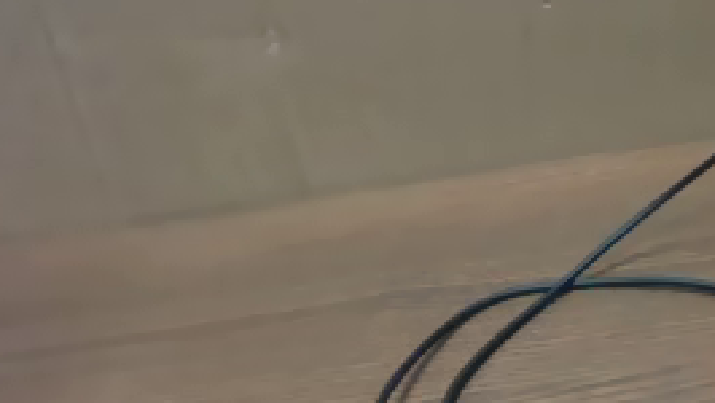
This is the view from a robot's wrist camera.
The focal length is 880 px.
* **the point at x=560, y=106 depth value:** 609 millimeters
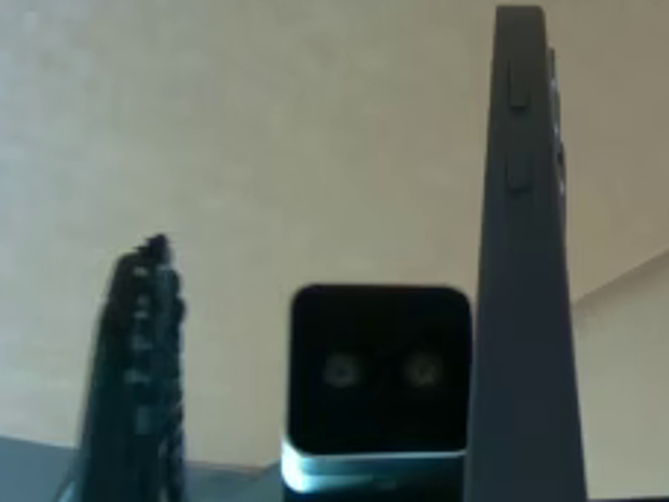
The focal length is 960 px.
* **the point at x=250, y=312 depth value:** 778 millimeters
